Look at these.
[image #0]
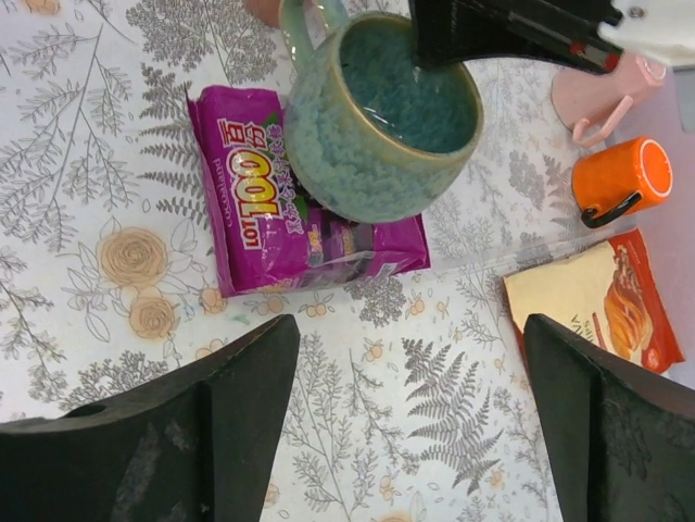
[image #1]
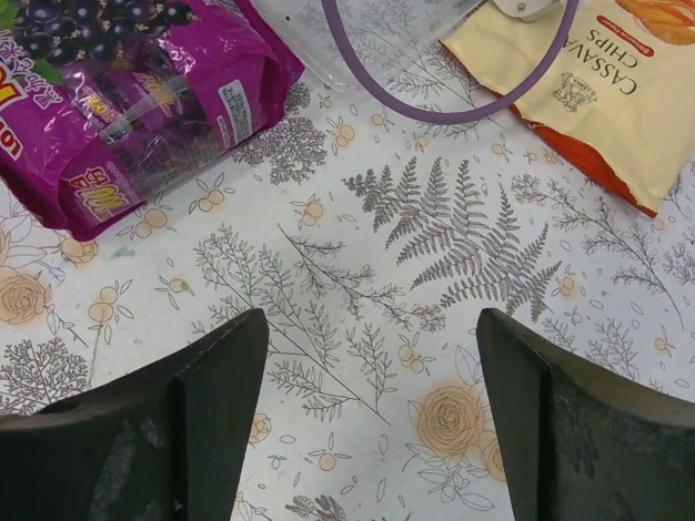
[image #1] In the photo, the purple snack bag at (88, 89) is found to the left of the gripper.
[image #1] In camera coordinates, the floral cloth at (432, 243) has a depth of 31.5 centimeters.
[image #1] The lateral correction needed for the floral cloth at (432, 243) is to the right.
